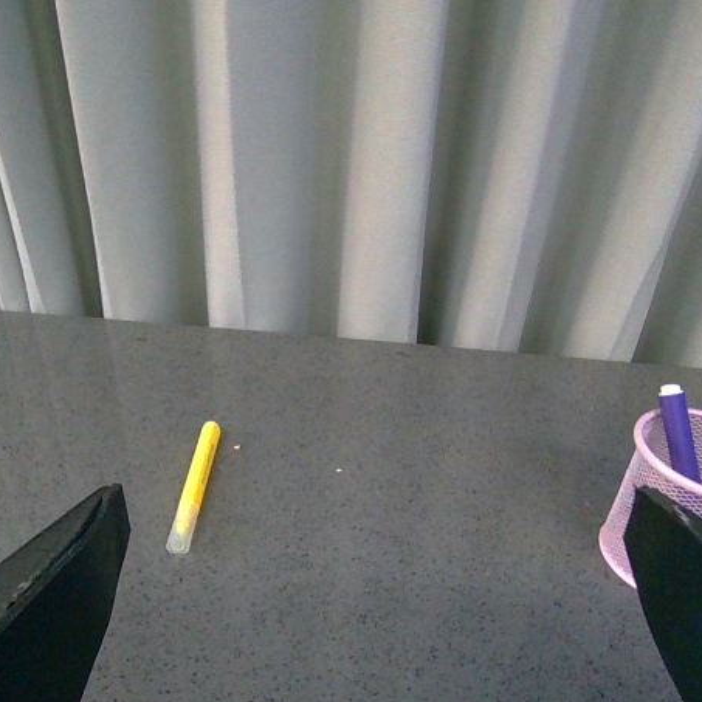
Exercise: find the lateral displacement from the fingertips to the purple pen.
8.9 inches right.
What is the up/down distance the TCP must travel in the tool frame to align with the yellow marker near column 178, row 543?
9.1 inches down.
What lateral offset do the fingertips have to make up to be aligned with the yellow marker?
3.9 inches left.
